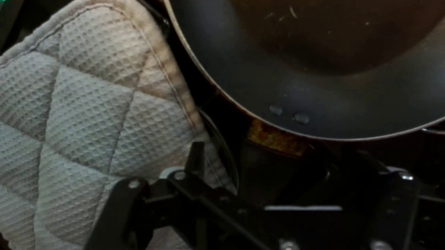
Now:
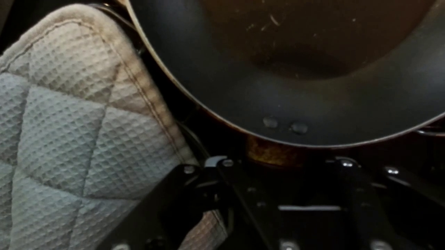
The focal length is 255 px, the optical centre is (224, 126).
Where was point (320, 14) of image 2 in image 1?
[343, 11]
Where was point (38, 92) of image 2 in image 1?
[68, 73]
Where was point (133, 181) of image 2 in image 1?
[155, 162]
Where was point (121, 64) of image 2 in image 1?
[151, 50]
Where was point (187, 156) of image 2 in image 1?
[205, 141]
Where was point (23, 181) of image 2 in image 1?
[51, 156]
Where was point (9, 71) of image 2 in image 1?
[38, 50]
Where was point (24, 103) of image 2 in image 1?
[53, 83]
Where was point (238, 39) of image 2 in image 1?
[261, 30]
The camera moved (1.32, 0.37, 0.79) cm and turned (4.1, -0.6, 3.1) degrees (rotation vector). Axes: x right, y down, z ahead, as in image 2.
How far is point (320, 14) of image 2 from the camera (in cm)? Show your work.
Same point in image 1: (343, 11)
Lens distortion: small
Corrected for the turn = (343, 11) rotated by (-4.1, 0.6, -3.1) degrees = (337, 26)
Disparity in x = 337 - 320 = 17 px
Pixels from centre = 337 - 224 = 113 px
Depth = (focal length * move right - pixels from centre * move ahead) / disparity = (255 * 1.32 - 113 * 0.79) / 17 = (336.6 - 89.27) / 17 = 247.33 / 17 = 14.5 cm
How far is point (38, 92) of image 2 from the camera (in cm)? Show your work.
Same point in image 1: (68, 73)
Lens distortion: small
Corrected for the turn = (68, 73) rotated by (-4.1, 0.6, -3.1) degrees = (71, 100)
Disparity in x = 71 - 38 = 33 px
Pixels from centre = 71 - 224 = -153 px
Depth = (focal length * move right - pixels from centre * move ahead) / disparity = (255 * 1.32 - (-153) * 0.79) / 33 = (336.6 - (-120.87)) / 33 = 457.47 / 33 = 13.9 cm
